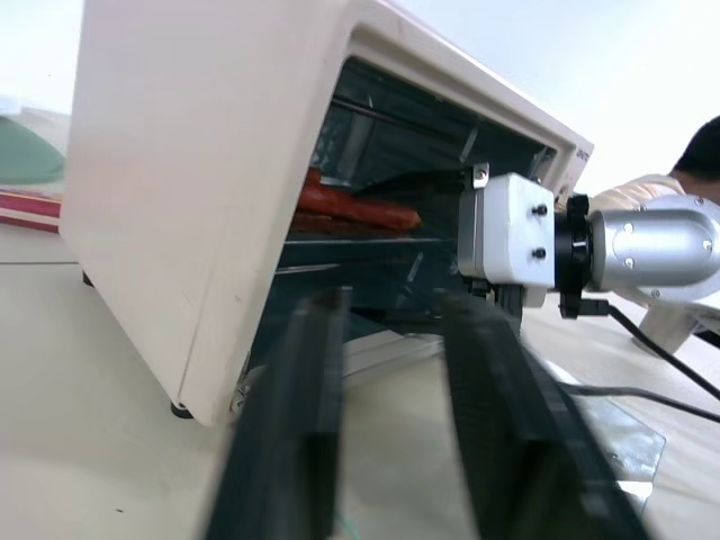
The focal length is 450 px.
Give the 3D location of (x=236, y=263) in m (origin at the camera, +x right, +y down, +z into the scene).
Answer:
(-0.045, -0.003, 0.162)

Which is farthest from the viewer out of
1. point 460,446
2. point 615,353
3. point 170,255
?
point 615,353

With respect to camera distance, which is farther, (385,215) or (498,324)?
(385,215)

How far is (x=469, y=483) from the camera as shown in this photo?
74 millimetres

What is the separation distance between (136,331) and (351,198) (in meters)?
0.15

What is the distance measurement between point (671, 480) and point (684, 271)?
6.80 inches

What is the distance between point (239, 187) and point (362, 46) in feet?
0.21

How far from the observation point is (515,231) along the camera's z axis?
22.0 cm

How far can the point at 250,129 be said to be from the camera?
0.504 feet

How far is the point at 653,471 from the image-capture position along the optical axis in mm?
308

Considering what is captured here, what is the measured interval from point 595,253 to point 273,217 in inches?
7.03

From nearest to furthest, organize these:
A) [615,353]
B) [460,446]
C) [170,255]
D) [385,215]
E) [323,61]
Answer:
[460,446] → [323,61] → [170,255] → [385,215] → [615,353]

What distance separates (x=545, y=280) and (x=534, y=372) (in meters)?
0.18

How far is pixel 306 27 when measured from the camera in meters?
0.14

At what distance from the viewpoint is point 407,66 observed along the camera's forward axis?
0.509 ft

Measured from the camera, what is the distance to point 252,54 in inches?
5.97

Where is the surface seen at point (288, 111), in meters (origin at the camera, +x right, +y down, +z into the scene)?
(-0.023, -0.051, 0.143)

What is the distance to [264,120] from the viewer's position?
0.489 ft

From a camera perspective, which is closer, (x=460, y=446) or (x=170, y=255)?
(x=460, y=446)

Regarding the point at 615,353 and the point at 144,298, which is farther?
the point at 615,353

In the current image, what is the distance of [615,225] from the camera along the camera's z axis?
0.23 m

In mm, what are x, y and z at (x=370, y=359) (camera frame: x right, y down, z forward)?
(7, 51, 255)

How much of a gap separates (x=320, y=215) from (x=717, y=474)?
0.35 meters
